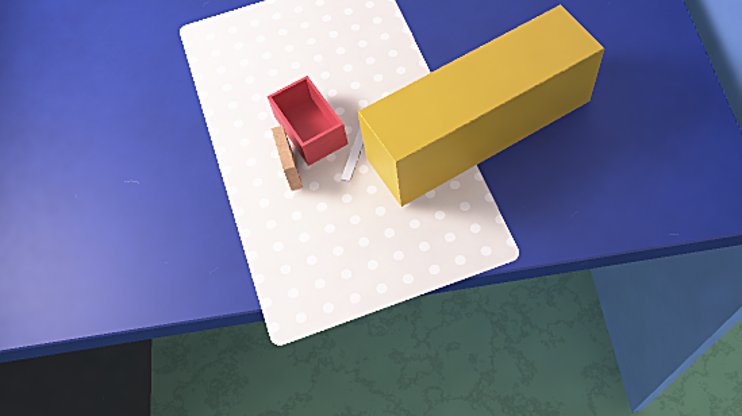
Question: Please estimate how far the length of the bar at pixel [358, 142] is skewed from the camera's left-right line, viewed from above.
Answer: 73 degrees

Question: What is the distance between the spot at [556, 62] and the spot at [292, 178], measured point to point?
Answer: 30.2 cm

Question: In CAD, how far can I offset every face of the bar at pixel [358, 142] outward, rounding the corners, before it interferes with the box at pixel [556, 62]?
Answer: 0.9 cm

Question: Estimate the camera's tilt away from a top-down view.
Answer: 30 degrees

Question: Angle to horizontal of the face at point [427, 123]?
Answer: 0 degrees

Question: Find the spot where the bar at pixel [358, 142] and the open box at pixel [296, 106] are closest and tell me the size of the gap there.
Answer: 0.7 cm

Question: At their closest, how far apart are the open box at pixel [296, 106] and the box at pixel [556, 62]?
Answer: 3.0 cm

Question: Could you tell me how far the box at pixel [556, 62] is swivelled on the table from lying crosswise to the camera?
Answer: 30 degrees

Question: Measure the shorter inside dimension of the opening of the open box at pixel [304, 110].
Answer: 4.5 cm

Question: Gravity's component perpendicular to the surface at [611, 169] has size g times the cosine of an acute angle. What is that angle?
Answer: 0 degrees

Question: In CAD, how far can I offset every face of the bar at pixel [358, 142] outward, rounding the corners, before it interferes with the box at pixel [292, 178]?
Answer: 4.3 cm

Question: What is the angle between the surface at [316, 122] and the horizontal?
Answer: 1 degree

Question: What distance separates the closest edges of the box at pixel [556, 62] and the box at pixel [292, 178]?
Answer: 7.7 cm

